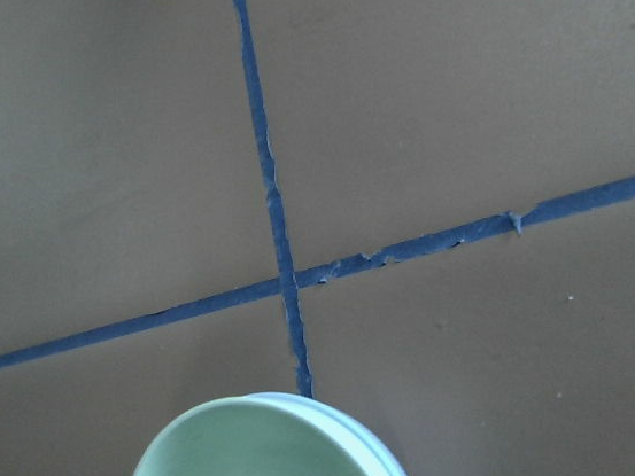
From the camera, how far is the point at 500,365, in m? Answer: 0.258
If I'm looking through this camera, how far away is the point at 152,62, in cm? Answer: 39.2
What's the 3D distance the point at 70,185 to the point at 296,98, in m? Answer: 0.196
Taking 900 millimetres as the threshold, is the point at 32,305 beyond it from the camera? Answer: No
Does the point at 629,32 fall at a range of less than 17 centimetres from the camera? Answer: No
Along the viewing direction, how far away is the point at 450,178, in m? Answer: 0.284
